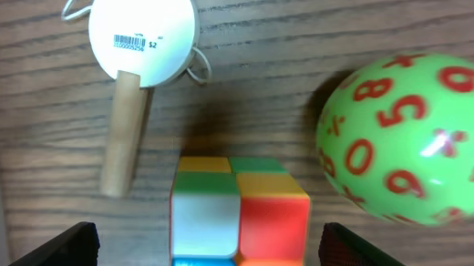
To be level with the wooden handle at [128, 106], the gripper must still advance 5.2 cm.
Measured at the fingertips, my distance to the round white wooden-handled drum is 9.2 cm.
In this image, the colour cube at [240, 202] sits on the gripper's right.
The wooden handle is positioned to the gripper's left.
Compared with the jaws, the green numbered ball is off to the right.
Looking through the wrist camera, the vertical separation between the gripper's forward line and the wooden handle is 2.7 cm up.
